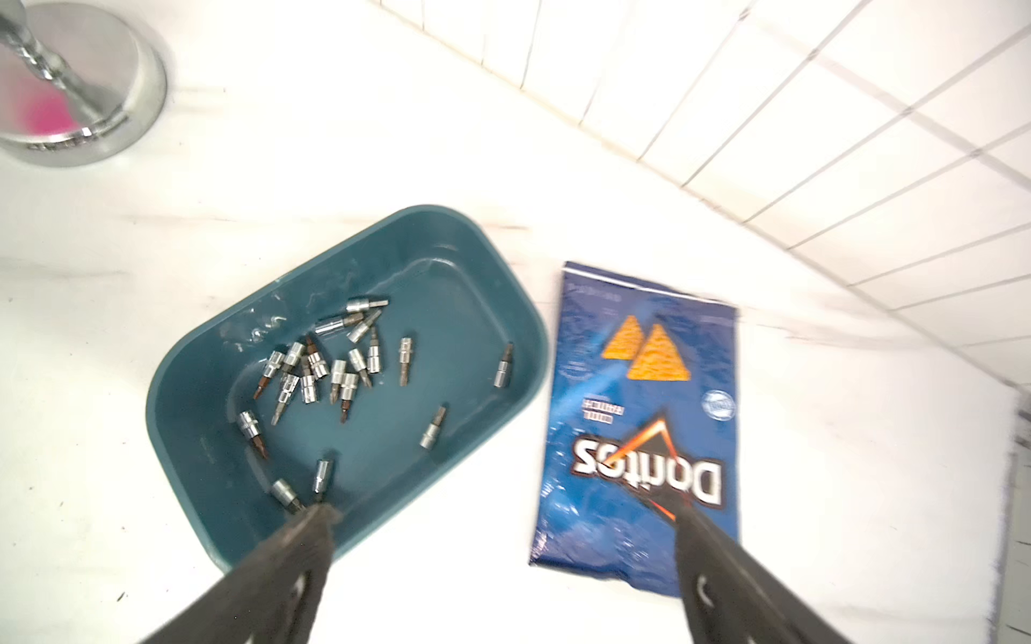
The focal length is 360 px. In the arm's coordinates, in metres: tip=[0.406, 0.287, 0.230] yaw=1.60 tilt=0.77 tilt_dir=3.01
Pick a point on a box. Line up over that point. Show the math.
Box: pixel (183, 389)
Where the gripper would land: (466, 467)
Gap right in the image ≈ -0.189 m
Gap up in the image ≈ 0.048 m
Image right, in the arm's axes = (cos(yaw), sin(yaw)) = (cos(1.60), sin(1.60)) = (-0.029, 1.000)
Image up, in the arm's axes = (-sin(yaw), cos(yaw)) = (-1.000, -0.029)
Move = gap right × image right + gap up × image up = -0.189 × (-0.029, 1.000) + 0.048 × (-1.000, -0.029) = (-0.043, -0.190) m
New position = tip + move = (0.406, 0.287) + (-0.043, -0.190) = (0.363, 0.097) m
Distance to move = √((-0.043)² + (-0.190)²) = 0.195 m
Lined up before the move (within 0.02 m)? 0.195 ≥ 0.02, so no
